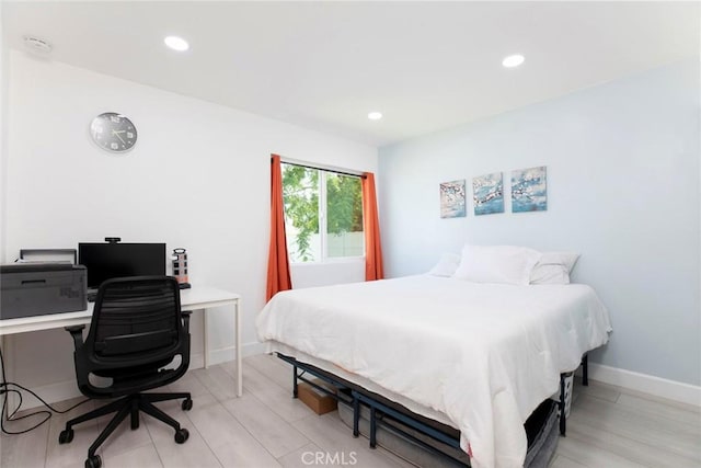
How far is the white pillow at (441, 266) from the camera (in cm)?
357.4
